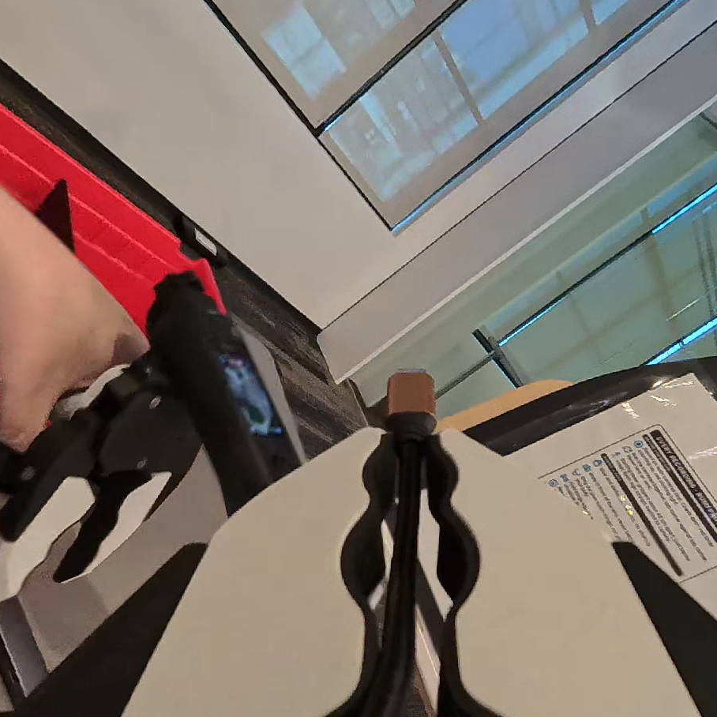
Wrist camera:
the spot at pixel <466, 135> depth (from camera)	3574 mm
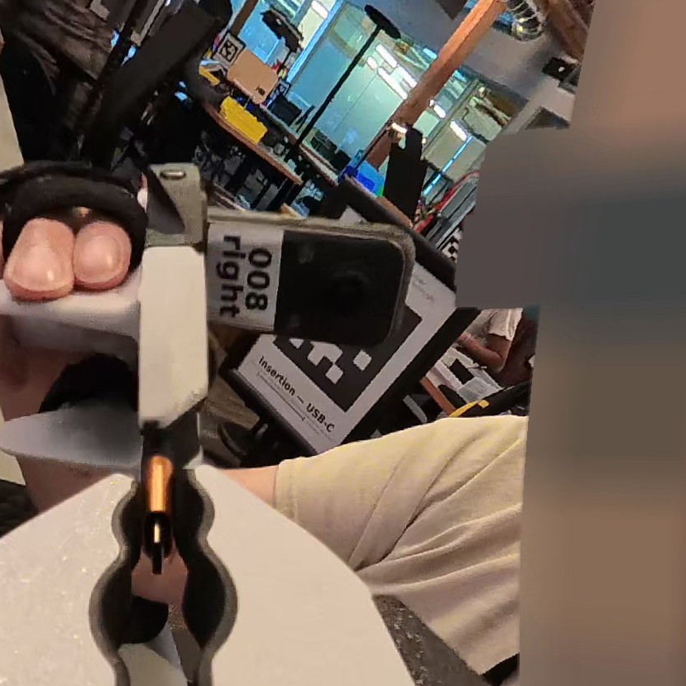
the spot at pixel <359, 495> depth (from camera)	459 mm
